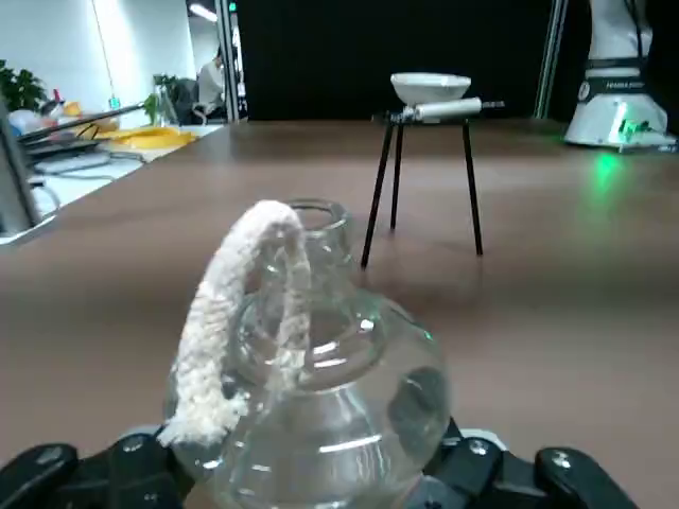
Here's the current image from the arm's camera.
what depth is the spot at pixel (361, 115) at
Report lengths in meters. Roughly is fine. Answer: 1.48
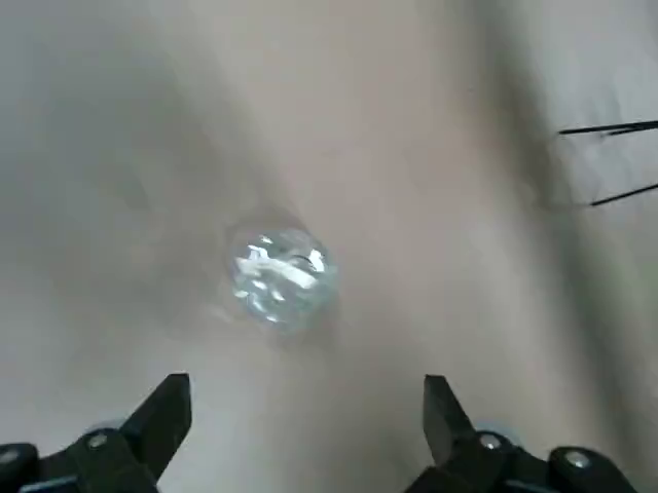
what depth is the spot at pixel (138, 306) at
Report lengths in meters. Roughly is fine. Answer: 0.29
